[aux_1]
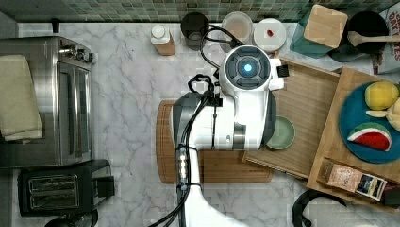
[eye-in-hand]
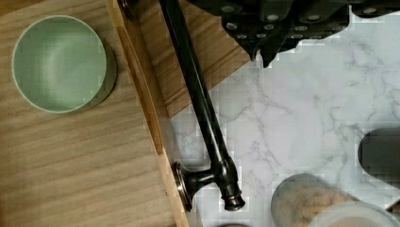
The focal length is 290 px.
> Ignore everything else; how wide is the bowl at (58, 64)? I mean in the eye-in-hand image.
11.7 cm
